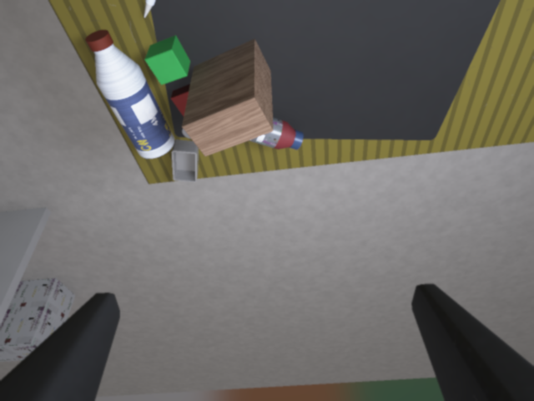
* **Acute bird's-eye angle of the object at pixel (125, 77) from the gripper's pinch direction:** 80 deg
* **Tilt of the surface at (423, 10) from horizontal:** 0 deg
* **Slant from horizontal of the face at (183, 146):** 90 deg
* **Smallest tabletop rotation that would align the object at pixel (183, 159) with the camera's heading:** 9 deg
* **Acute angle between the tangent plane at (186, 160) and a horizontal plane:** 0 deg
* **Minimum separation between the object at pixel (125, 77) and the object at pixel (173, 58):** 2 cm
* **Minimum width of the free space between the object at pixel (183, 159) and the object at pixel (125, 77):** 2 cm
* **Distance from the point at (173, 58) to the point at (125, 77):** 7 cm
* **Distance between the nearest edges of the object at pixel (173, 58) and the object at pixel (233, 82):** 1 cm
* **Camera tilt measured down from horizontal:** 41 deg
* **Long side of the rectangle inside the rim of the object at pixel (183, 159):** 7 cm
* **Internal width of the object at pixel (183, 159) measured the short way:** 4 cm
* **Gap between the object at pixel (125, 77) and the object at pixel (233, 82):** 6 cm
